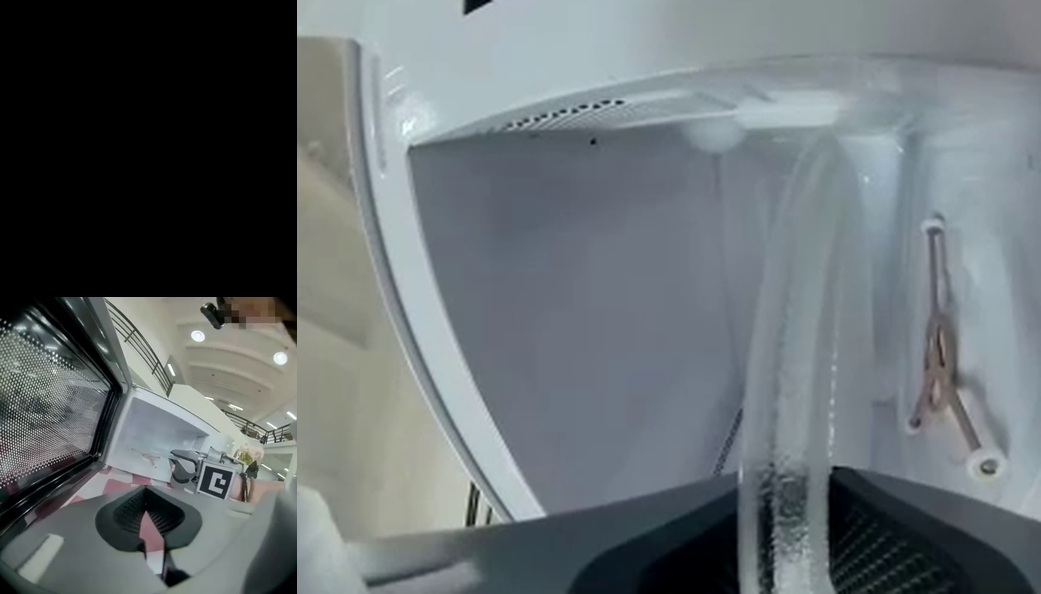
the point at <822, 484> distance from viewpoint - 9 cm
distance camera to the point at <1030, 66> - 3 cm
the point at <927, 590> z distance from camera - 5 cm
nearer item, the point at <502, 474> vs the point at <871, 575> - the point at <871, 575>
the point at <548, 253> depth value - 15 cm
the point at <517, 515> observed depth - 16 cm
